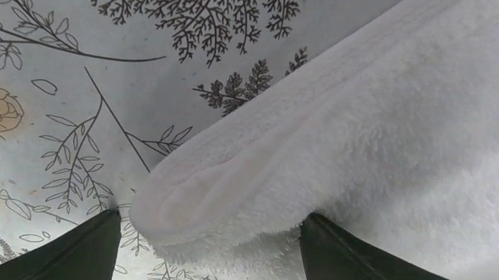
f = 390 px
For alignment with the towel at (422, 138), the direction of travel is right.
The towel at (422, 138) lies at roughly 119 mm from the camera.
